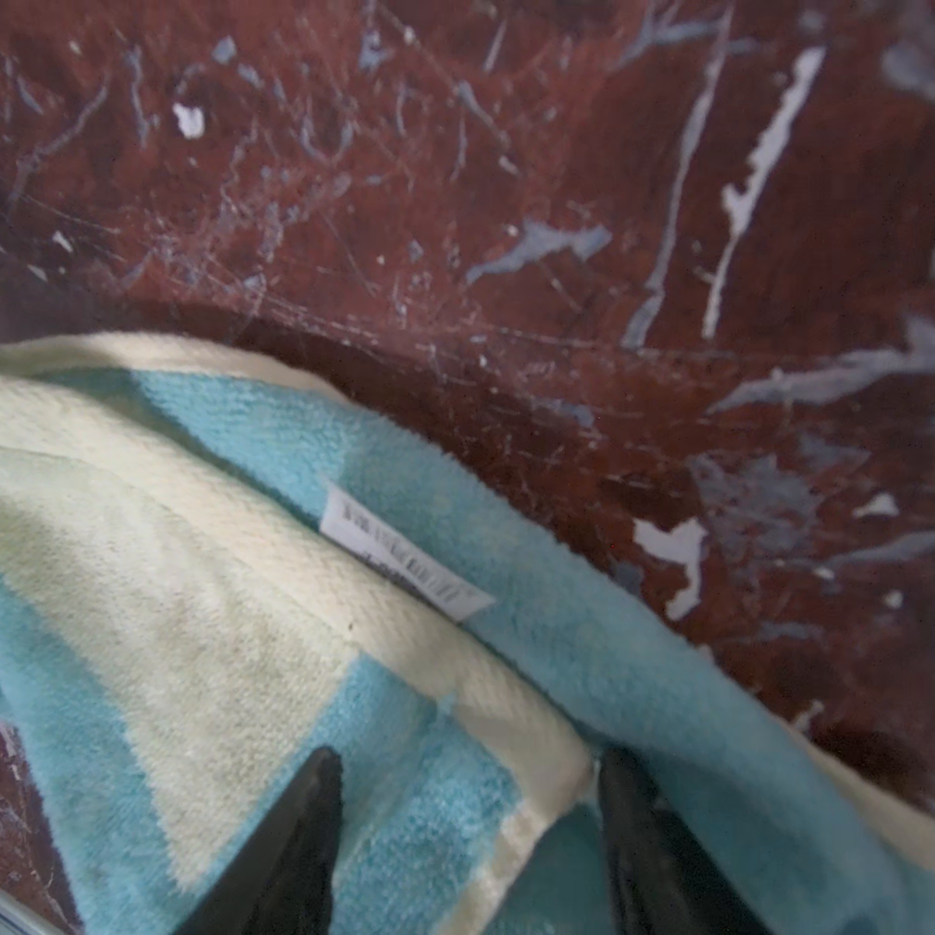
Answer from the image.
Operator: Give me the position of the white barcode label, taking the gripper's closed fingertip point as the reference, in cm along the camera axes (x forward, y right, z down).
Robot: (-0.3, -1.8, -4.2)
